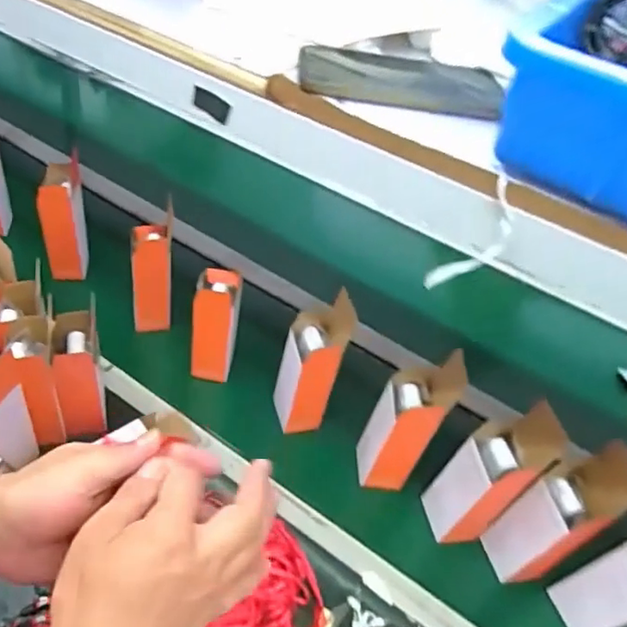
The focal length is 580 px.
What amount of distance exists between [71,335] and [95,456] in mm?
390

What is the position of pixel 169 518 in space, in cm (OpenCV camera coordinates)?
(-8.7, 12.0, 32.9)

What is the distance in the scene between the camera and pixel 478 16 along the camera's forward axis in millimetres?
548

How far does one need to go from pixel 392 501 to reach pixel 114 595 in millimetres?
790

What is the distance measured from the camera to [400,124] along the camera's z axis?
47.3 centimetres

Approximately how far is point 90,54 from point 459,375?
532 mm

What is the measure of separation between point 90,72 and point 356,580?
1358 mm

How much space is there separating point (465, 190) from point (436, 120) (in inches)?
2.97

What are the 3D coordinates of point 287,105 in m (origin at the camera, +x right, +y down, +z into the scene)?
(-0.026, -0.159, 0.456)

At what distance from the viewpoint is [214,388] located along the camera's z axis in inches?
40.80

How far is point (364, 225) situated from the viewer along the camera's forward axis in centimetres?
137.7

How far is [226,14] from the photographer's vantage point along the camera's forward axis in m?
0.552

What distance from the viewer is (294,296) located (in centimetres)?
104.9

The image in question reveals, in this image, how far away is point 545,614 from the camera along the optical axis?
893 mm

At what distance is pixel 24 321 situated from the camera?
2.191 ft

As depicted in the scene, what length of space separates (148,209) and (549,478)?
84.1 centimetres

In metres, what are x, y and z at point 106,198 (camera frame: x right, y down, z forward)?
(-0.440, -0.238, 1.163)

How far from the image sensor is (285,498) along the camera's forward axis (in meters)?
0.787
